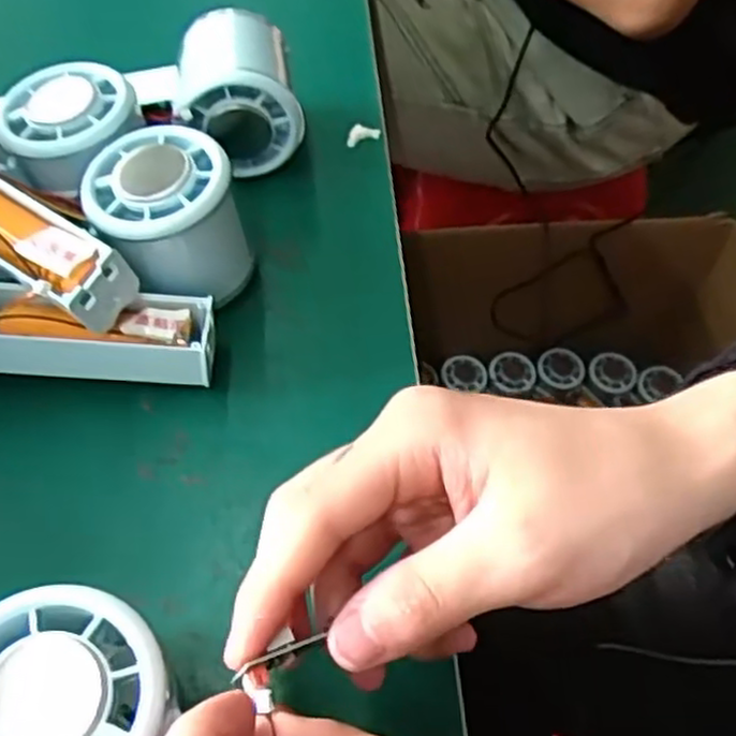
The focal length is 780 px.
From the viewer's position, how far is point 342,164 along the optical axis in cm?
39.5

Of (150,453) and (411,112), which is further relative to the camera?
(411,112)

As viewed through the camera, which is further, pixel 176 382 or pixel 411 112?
pixel 411 112

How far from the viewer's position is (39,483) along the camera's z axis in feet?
0.940

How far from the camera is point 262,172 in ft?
1.242

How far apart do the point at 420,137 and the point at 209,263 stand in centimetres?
46.3

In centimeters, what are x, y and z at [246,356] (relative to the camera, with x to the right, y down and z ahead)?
(-5.1, -0.5, 32.7)

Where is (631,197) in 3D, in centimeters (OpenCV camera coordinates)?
(28.8, -18.6, 85.6)

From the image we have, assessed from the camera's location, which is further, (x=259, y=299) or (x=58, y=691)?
(x=259, y=299)

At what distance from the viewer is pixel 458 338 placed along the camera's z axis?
95.8cm

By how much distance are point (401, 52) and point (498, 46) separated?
9.0cm

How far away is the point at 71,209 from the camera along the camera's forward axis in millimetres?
329

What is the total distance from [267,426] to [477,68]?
0.502 metres

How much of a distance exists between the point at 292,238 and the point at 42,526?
169 millimetres

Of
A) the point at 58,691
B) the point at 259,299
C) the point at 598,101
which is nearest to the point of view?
the point at 58,691

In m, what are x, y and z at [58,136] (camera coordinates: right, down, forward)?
(-0.124, -0.093, 0.314)

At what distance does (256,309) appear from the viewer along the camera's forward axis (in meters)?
0.341

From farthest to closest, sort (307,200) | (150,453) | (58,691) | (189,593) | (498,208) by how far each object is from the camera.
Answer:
(498,208) → (307,200) → (150,453) → (189,593) → (58,691)

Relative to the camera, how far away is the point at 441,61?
27.05 inches

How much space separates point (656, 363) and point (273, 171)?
71.3cm

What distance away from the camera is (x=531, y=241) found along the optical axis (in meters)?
0.807

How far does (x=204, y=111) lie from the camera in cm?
35.1

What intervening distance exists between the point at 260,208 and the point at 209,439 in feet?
0.402
